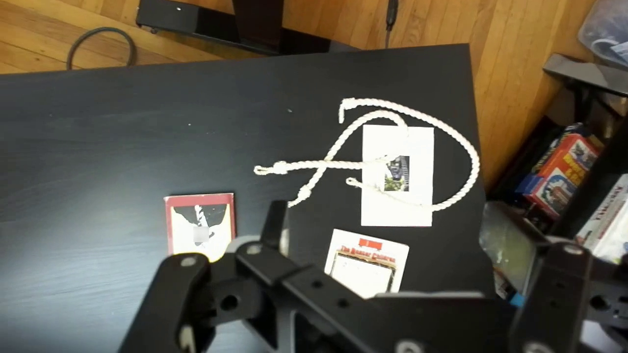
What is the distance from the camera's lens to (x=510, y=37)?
1210 millimetres

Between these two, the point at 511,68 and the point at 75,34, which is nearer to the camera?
the point at 75,34

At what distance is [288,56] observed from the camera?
0.618 m

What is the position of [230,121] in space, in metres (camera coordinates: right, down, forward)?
(-0.145, -0.095, 0.608)

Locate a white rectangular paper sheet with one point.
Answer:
[400, 179]

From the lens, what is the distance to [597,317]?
11.3 centimetres

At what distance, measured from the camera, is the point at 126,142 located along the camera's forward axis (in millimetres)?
589

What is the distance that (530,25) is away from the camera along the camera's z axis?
121.7 centimetres

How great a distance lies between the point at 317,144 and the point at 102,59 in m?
0.823

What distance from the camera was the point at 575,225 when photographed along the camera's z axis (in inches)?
34.54

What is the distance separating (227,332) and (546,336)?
0.617 metres

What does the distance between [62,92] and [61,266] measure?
28.0 centimetres

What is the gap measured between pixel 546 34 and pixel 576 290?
1435 millimetres

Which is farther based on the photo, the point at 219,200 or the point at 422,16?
the point at 422,16

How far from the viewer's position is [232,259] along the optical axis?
0.118 meters

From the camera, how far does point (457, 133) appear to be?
2.122ft

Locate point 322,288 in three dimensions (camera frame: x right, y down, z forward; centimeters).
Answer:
(0.1, 2.8, 9.0)

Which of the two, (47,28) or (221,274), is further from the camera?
(47,28)
